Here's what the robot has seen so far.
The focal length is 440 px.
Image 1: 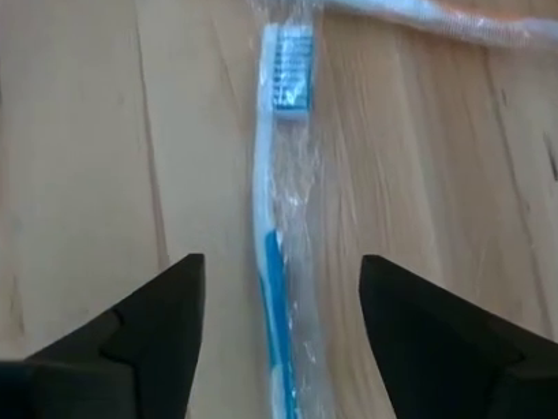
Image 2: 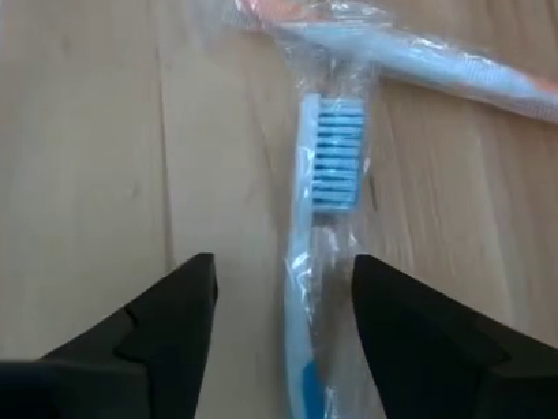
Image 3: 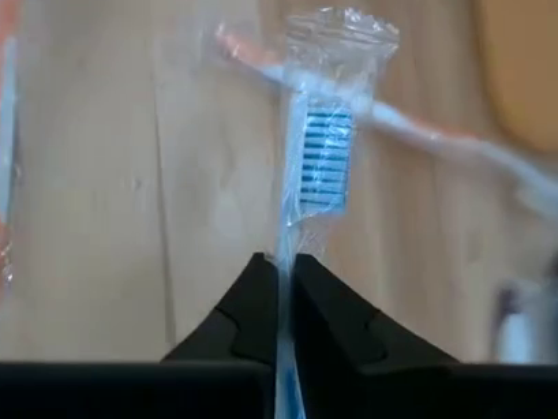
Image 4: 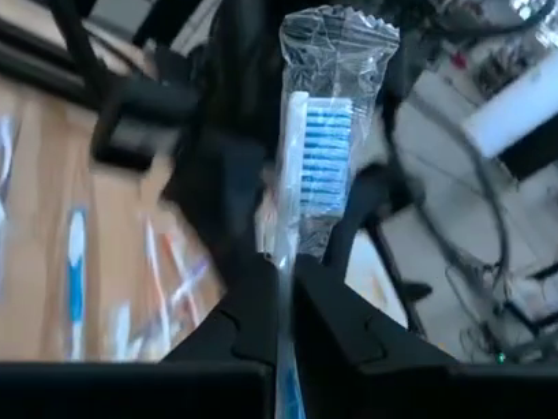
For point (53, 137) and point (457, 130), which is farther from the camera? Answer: point (457, 130)
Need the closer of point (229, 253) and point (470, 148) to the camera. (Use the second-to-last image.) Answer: point (229, 253)
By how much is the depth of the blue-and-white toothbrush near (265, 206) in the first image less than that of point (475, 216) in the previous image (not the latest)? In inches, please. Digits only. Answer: 2.8
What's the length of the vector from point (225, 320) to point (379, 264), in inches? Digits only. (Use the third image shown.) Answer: 5.0
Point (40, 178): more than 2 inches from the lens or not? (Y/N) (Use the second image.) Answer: Y
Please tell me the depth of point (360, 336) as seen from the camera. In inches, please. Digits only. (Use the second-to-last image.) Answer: 2.7
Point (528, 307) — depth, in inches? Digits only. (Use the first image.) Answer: 6.2
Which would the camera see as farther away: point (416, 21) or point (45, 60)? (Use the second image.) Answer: point (416, 21)
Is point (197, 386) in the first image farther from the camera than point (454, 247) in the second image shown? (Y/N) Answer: Y
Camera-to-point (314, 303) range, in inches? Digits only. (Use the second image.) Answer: 3.6
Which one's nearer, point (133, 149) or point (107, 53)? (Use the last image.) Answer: point (133, 149)
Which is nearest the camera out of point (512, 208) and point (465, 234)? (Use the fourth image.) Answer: point (465, 234)
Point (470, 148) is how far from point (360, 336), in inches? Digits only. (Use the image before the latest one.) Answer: 6.0
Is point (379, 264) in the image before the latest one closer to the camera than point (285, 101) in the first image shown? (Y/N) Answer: N
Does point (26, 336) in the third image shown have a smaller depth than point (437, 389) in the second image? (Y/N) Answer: N
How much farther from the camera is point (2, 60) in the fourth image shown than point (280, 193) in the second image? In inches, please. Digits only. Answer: 13.3
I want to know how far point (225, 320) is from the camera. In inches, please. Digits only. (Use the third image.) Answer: 2.8
